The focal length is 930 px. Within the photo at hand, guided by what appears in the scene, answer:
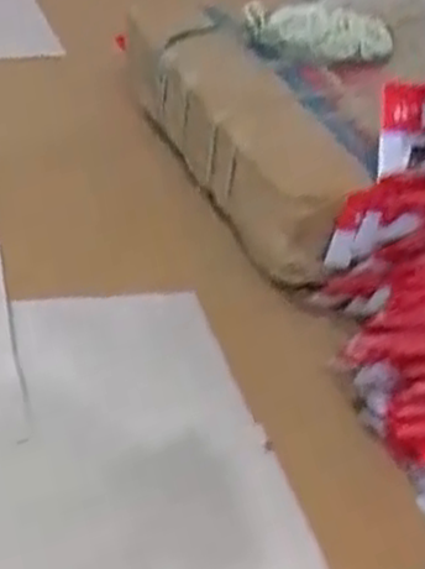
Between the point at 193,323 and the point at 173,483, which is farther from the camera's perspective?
the point at 193,323

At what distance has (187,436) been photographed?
0.750 m

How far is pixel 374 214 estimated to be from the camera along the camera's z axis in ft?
2.616

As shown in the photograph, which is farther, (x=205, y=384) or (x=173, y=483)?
(x=205, y=384)

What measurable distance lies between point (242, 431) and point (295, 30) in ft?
1.886

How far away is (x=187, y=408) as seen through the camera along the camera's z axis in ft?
2.537

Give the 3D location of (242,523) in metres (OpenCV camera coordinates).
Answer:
(0.023, 0.180, 0.686)

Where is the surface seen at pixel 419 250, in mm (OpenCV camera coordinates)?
(165, -26, 763)

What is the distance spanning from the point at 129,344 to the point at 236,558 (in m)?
0.240

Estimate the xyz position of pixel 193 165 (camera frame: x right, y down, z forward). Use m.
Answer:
(-0.022, -0.132, 1.069)

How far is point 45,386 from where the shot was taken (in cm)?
79.0

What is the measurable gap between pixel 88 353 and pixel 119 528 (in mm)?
187

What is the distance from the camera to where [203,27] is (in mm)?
1145

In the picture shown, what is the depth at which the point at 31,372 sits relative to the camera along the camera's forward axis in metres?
0.799

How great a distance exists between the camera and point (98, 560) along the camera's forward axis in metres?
0.683

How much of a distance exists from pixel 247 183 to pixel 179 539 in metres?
0.375

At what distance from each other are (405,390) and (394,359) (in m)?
0.023

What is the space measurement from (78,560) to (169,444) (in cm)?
12.2

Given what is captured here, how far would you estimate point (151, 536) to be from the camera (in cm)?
69.0

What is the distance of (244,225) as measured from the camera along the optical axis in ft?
3.103
